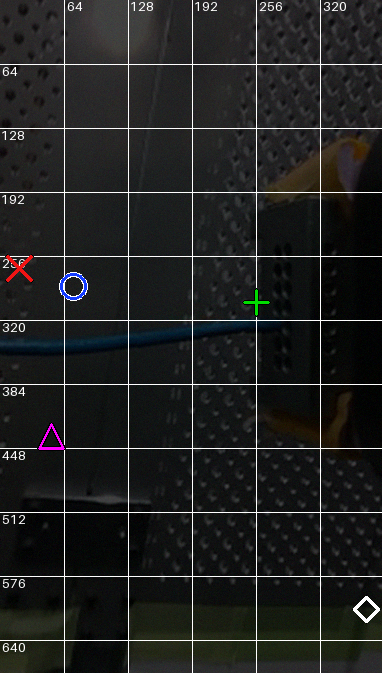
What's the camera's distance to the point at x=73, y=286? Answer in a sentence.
The depth is 17.9 in.
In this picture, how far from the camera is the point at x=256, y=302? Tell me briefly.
Approximately 19.3 in.
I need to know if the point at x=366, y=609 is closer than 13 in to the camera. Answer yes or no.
no
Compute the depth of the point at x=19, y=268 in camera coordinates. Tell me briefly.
Approximately 17.6 in.
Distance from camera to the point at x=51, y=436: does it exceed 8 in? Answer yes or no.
yes
